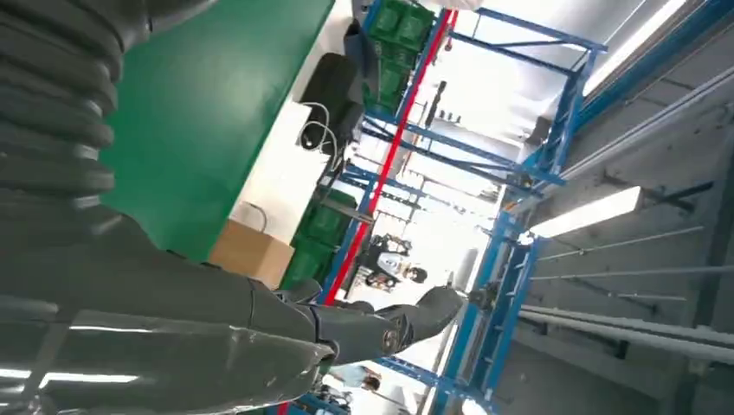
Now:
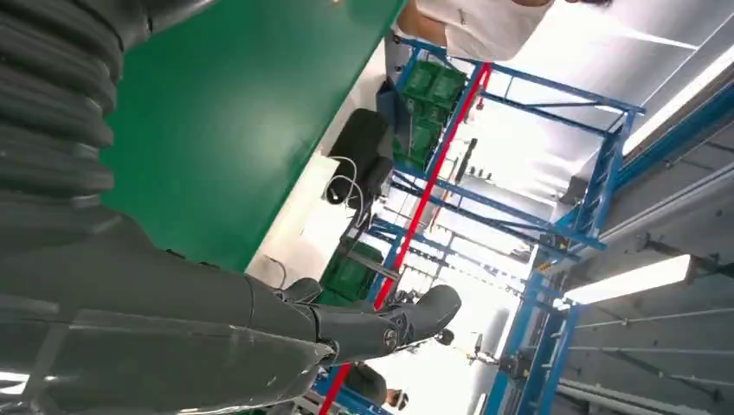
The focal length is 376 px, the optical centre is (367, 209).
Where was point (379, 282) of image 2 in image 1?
[354, 227]
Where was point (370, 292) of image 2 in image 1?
[346, 237]
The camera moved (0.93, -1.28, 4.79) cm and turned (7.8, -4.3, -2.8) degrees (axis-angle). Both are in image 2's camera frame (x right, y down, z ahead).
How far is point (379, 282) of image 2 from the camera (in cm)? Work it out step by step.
Same point in image 1: (354, 227)
Lens distortion: small
Corrected for the turn = (354, 227) rotated by (-7.8, 4.3, 2.8) degrees = (380, 279)
Shift in y = 279 − 282 = -3 px, too small to triangulate
Depth by eye ≈ 268.0 cm
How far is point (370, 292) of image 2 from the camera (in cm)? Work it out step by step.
Same point in image 1: (346, 237)
Lens distortion: small
Corrected for the turn = (346, 237) rotated by (-7.8, 4.3, 2.8) degrees = (372, 289)
Shift in y = 289 − 292 = -3 px, too small to triangulate
Depth by eye ≈ 264.6 cm
